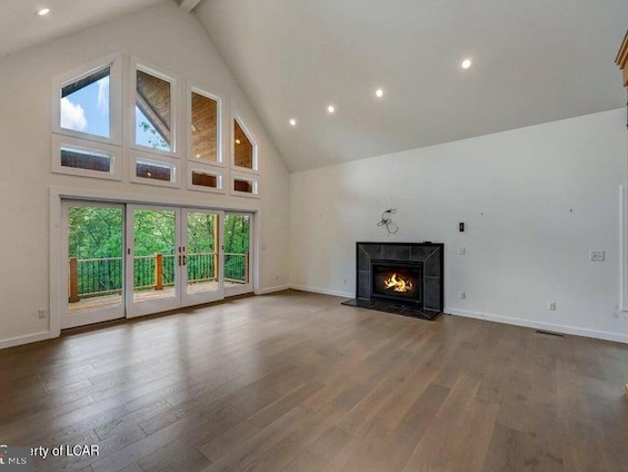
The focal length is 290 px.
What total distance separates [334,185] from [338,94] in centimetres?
210

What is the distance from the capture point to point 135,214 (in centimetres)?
485

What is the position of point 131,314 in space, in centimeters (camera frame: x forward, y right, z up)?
(477, -306, -131)

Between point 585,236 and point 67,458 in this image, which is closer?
point 67,458

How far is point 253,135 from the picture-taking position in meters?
6.69

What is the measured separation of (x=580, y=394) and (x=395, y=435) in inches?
74.1

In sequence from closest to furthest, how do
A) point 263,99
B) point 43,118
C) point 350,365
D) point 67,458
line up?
point 67,458 < point 350,365 < point 43,118 < point 263,99

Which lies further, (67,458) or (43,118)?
(43,118)

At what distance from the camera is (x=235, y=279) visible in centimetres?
651

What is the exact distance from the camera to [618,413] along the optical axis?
2293 millimetres

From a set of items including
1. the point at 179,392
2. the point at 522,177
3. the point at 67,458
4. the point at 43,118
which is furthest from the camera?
the point at 522,177

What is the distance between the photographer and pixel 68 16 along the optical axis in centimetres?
346

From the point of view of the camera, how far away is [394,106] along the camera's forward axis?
5.04 metres

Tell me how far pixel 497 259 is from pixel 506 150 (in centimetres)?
177

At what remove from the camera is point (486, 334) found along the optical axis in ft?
13.5

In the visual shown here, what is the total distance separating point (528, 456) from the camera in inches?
72.1

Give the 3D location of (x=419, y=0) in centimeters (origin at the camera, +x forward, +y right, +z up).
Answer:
(364, 133, 297)

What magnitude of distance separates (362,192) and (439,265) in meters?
2.22

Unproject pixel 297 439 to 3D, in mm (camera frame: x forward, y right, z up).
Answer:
(1962, -116, -1390)

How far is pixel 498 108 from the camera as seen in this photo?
4432 mm

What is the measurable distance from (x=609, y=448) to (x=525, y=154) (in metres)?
3.95

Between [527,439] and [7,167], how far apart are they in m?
5.99

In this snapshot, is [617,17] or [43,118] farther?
[43,118]
